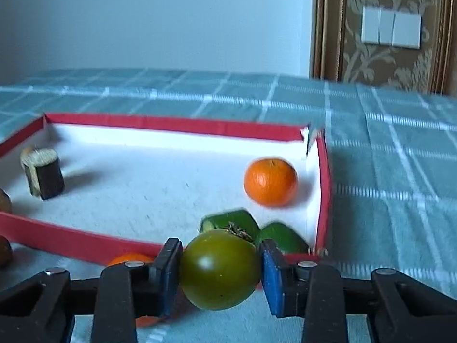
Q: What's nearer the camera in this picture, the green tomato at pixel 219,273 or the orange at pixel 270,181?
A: The green tomato.
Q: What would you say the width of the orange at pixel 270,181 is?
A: 0.043 m.
